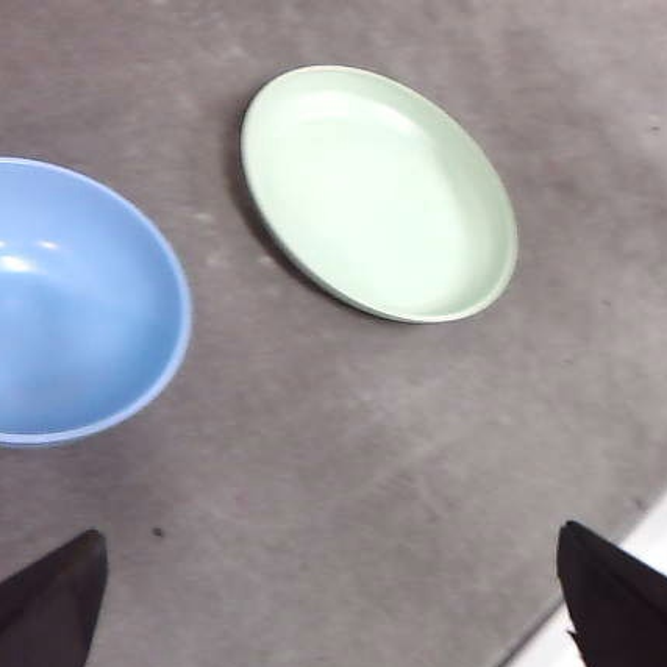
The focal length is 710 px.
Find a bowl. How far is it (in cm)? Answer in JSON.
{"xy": [13, 299], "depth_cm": 34.0}
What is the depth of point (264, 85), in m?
0.49
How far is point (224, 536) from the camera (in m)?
0.35
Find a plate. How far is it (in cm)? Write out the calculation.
Position in the image: (378, 191)
Endpoints: (259, 92), (496, 299)
Apparent size = sqrt((496 - 259)^2 + (299 - 92)^2) = 315 px
Actual size ≈ 20.1 cm
Depth = focal length * actual size / apparent size = 710 * 20.1 / 315 = 45.3 cm
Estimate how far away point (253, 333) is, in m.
0.40
